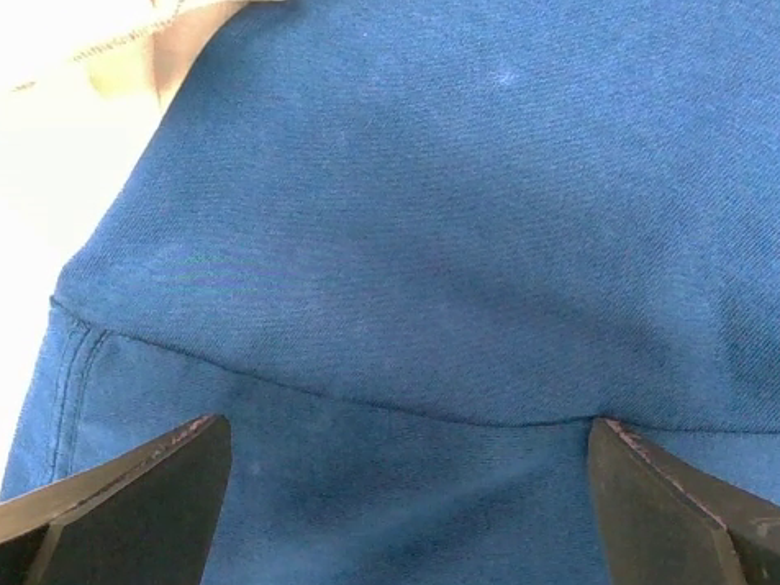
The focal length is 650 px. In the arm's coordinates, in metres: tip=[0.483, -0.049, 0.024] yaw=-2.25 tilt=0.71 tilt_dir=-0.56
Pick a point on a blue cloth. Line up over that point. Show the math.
Blue cloth: pixel (453, 210)
Where the gripper would land: (407, 428)
Error right in the image ≈ 0.011 m
Error up in the image ≈ 0.050 m
Image right, in the arm's axes = (cos(yaw), sin(yaw)) = (cos(-2.25), sin(-2.25)) = (-0.628, -0.778)
Image up, in the arm's axes = (-sin(yaw), cos(yaw)) = (0.778, -0.628)
Move = error right × image right + error up × image up = 0.011 × (-0.628, -0.778) + 0.050 × (0.778, -0.628) = (0.032, -0.040) m
Goal = tip + move = (0.483, -0.049) + (0.032, -0.040) = (0.515, -0.089) m
Distance to move = √(0.032² + (-0.040)²) = 0.051 m
Lined up already (within 0.02 m)? 0.051 ≥ 0.02, so no
